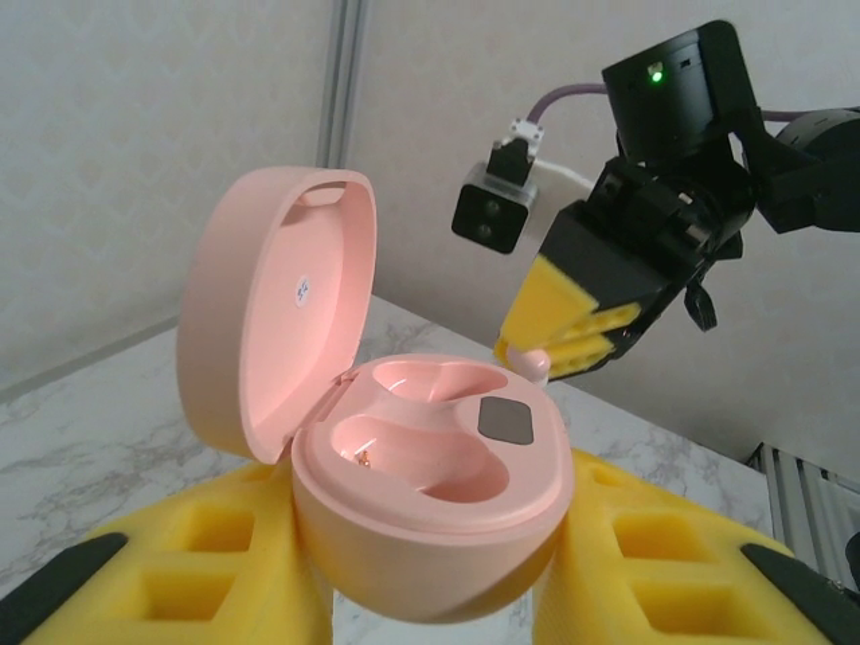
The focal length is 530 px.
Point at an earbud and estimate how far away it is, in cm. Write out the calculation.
Pixel: (531, 360)
Endpoints: (507, 365), (548, 368)
Apparent size = √((548 − 507)² + (368 − 365)²) = 41 px
Real size ≈ 1.8 cm
Distance from the camera = focal length × real size / apparent size = 530 × 1.8 / 41 = 23.3 cm
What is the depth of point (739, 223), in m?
0.307
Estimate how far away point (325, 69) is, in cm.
75.6
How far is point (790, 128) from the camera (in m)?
0.288
